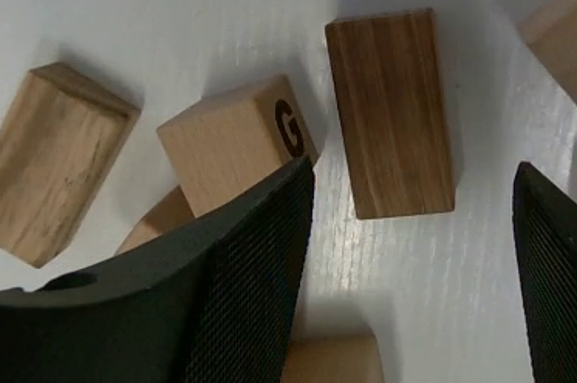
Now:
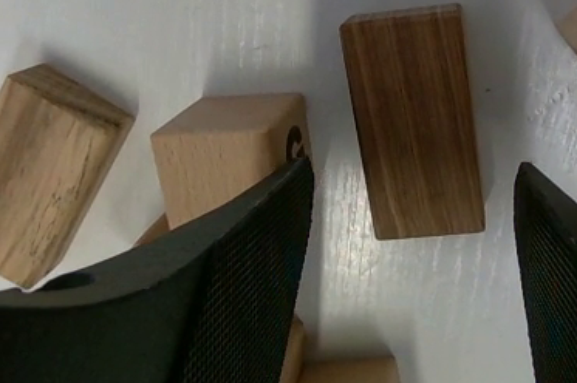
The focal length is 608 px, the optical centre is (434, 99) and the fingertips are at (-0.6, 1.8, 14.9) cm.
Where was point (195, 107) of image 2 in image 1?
[196, 104]
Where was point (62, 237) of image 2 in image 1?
[73, 218]
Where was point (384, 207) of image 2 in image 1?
[363, 189]
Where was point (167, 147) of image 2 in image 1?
[173, 131]
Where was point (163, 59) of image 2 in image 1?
[168, 59]
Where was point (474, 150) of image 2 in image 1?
[444, 138]
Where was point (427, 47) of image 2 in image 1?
[402, 44]
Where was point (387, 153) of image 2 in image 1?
[367, 141]
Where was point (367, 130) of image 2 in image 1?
[349, 120]
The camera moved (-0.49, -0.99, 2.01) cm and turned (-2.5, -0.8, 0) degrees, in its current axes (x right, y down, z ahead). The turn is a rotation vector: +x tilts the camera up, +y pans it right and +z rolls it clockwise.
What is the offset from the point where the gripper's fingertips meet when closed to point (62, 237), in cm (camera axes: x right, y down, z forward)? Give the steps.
Match in image 1: (73, 218)
Lens distortion: small
Without the rotation = (73, 218) rotated by (2.5, 0.8, 0) degrees = (87, 190)
Disparity in y = 190 - 237 = -47 px
Pixels from centre = 190 - 99 = 91 px
Depth = (focal length * move down - pixels from centre * move ahead) / disparity = (608 * (-0.99) - 91 * 2.01) / (-47) = (-601.92 - 182.91) / (-47) = -784.83 / (-47) = 16.7 cm
Right of the camera = (x - centre x) * depth / focal length = (62 - 434) * 16.7 / 608 = -10.2 cm
Down from the camera = (y - centre y) * depth / focal length = (237 - 99) * 16.7 / 608 = 3.8 cm
From the fingertips = (right, down, depth) - fingertips = (-10.2, 3.8, 16.7) - (-0.6, 1.8, 14.9) = (-9.6, 2.0, 1.8) cm
Would the fingertips close on that exact spot? no
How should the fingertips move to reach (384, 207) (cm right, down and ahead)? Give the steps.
Match in image 1: (363, 189)
Lens distortion: small
Without the rotation = (363, 189) rotated by (2.5, 0.8, 0) degrees = (372, 162)
Disparity in y = 162 - 207 = -45 px
Pixels from centre = 162 - 99 = 63 px
Depth = (focal length * move down - pixels from centre * move ahead) / disparity = (608 * (-0.99) - 63 * 2.01) / (-45) = (-601.92 - 126.63) / (-45) = -728.55 / (-45) = 16.2 cm
Right of the camera = (x - centre x) * depth / focal length = (384 - 434) * 16.2 / 608 = -1.3 cm
Down from the camera = (y - centre y) * depth / focal length = (207 - 99) * 16.2 / 608 = 2.9 cm
From the fingertips = (right, down, depth) - fingertips = (-1.3, 2.9, 16.2) - (-0.6, 1.8, 14.9) = (-0.7, 1.1, 1.3) cm
Would the fingertips close on that exact spot? maybe
